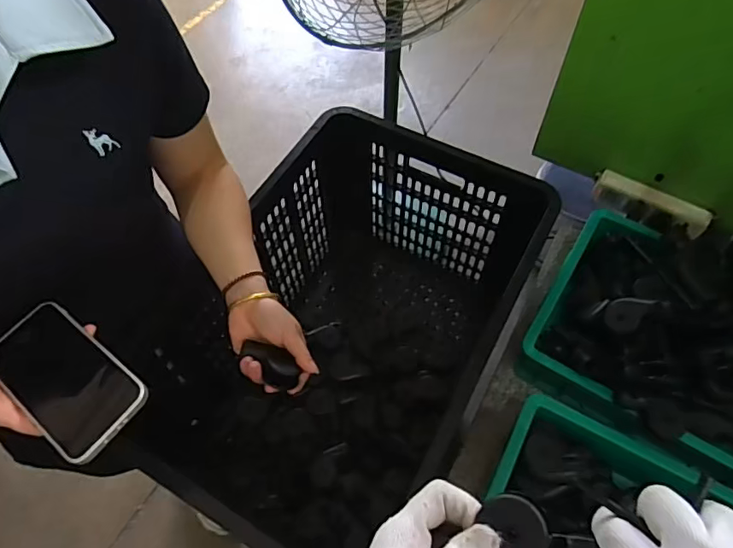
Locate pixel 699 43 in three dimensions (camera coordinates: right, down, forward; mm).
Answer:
(425, -294, 646)

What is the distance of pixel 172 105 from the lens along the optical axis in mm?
514

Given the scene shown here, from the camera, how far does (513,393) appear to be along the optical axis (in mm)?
669

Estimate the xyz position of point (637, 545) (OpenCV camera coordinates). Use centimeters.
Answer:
(13.3, 13.3, 25.4)

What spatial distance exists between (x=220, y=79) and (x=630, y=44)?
177.4 centimetres

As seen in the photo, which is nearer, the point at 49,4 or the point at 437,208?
the point at 49,4

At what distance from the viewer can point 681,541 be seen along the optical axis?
24.3cm

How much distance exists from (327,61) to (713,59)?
5.656 feet

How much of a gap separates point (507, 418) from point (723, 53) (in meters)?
0.533

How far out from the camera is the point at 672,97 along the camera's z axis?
2.339ft

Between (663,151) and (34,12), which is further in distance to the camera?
(663,151)

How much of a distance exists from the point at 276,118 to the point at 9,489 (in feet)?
4.674

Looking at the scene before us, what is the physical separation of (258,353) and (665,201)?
66.2 cm

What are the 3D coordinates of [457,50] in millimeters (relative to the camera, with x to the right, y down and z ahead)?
(363, -895, 2027)

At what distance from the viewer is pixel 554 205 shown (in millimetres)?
656

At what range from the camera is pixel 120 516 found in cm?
132.6

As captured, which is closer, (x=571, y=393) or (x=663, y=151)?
(x=571, y=393)

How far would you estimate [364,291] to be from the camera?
0.923 m

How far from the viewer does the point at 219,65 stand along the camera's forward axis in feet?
7.068

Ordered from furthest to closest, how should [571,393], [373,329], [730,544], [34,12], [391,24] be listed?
[391,24]
[373,329]
[571,393]
[34,12]
[730,544]

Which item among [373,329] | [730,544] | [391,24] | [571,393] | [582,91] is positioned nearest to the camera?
[730,544]

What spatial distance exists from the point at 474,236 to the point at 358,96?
1.363 meters

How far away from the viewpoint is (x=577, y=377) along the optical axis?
1.941 ft
